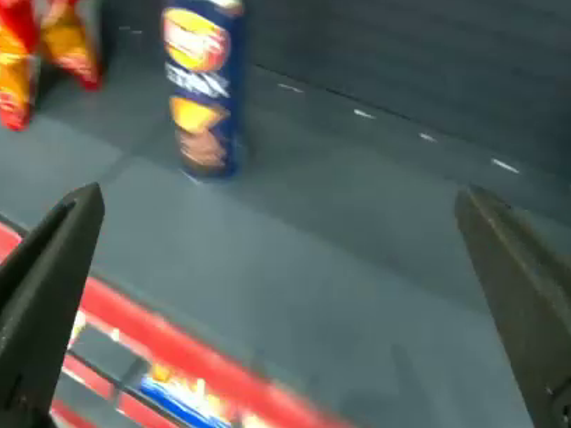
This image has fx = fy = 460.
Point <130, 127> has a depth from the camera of 511mm.
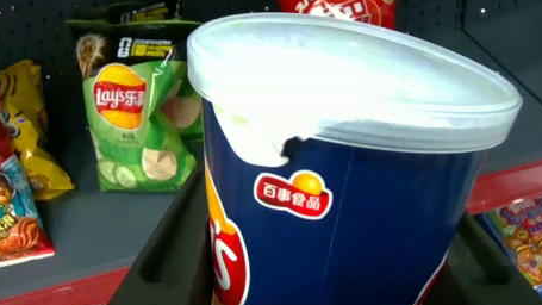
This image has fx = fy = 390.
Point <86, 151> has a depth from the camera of 604mm.
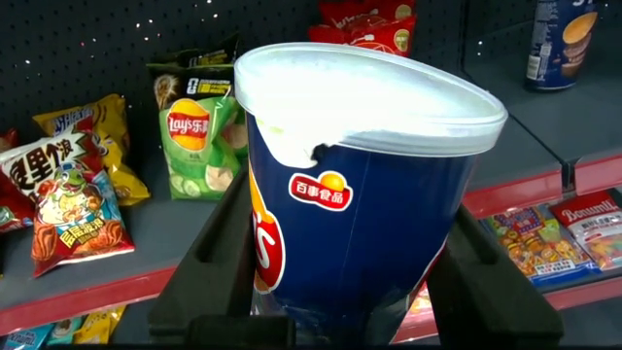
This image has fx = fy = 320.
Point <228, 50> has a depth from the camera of 491mm.
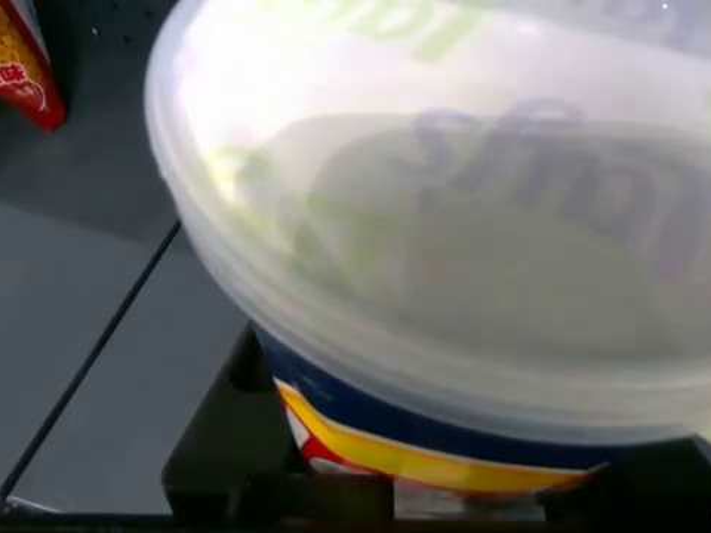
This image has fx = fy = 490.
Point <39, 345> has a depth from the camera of 238mm.
